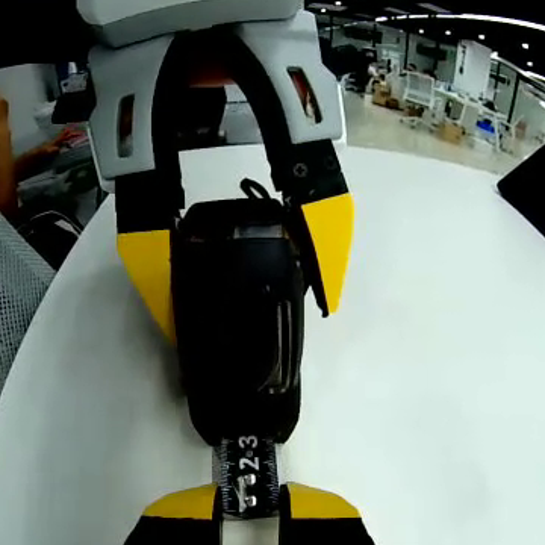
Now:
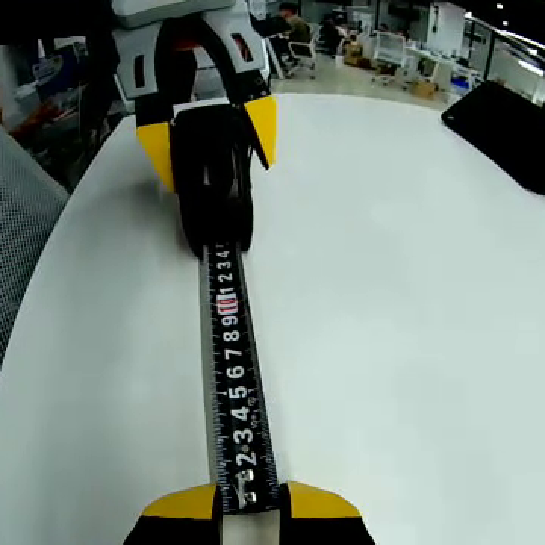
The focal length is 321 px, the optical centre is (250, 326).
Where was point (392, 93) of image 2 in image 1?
[420, 136]
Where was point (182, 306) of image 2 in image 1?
hidden
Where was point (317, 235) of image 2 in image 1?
[374, 404]
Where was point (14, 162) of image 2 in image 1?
out of view
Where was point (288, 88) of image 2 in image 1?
hidden
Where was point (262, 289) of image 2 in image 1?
hidden
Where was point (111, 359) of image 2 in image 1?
out of view
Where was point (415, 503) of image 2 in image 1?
out of view
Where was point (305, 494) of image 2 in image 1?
on the gripper
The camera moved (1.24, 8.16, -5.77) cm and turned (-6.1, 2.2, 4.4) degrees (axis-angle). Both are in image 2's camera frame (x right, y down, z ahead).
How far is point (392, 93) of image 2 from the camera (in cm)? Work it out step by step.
Same point in image 1: (420, 136)
Lens distortion: too large to triangulate
Depth ≈ 263.4 cm
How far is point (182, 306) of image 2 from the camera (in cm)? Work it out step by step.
Same point in image 1: hidden, so can't triangulate
Depth ≈ 18.4 cm
